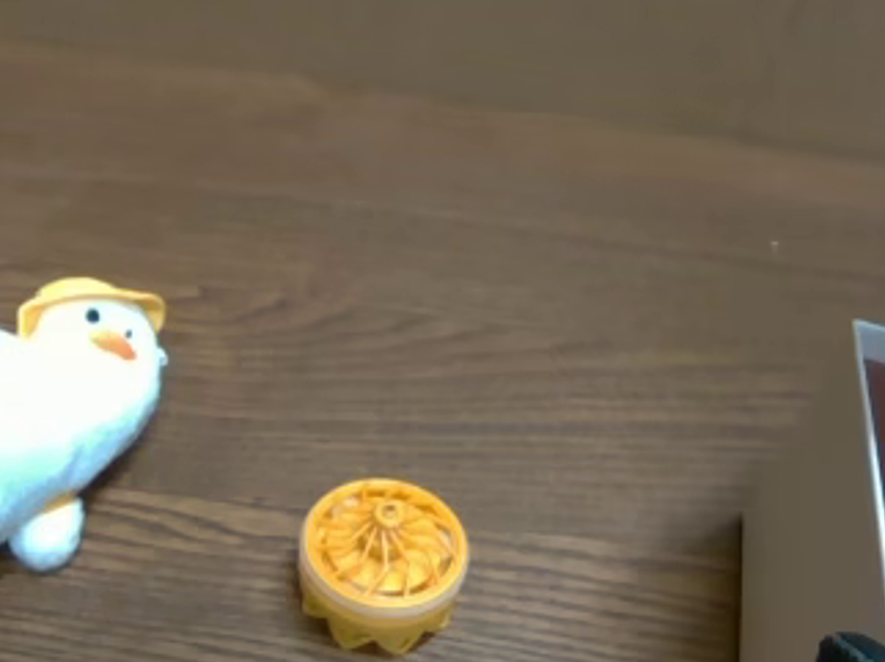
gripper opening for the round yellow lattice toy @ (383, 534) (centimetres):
4.8
